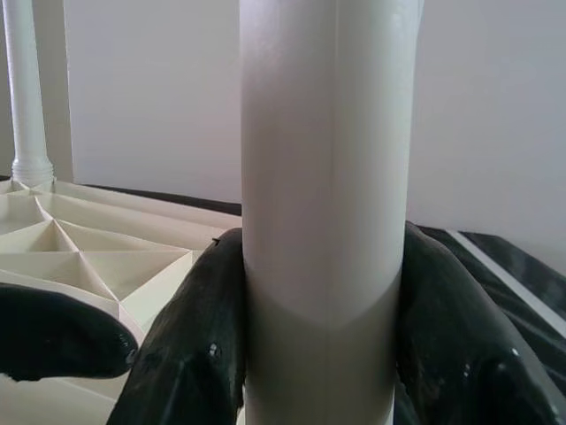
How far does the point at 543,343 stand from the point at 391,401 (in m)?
0.317

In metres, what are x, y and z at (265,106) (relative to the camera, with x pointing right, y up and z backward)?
(-0.003, 0.018, -0.064)

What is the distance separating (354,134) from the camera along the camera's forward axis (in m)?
0.060

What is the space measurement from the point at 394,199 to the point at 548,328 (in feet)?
1.218

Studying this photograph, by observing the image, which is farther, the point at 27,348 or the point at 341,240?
the point at 27,348

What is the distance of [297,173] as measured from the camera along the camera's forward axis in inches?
2.44

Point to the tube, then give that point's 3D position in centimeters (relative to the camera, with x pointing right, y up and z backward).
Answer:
(323,177), at (0.7, 0.5, -6.1)

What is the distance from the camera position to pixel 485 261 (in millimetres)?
477

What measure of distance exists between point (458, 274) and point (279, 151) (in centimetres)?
4.0

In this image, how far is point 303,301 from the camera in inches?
2.52

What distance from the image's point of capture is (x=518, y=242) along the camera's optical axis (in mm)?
565

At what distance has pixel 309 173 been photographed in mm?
61

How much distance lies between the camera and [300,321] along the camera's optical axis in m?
0.065

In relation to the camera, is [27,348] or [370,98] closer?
[370,98]

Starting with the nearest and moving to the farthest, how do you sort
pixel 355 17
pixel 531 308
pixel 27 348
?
pixel 355 17
pixel 27 348
pixel 531 308

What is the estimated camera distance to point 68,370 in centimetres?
10.6

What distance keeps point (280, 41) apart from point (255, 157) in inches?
0.80

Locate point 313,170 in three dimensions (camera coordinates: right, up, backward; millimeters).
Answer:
(5, 6, -61)
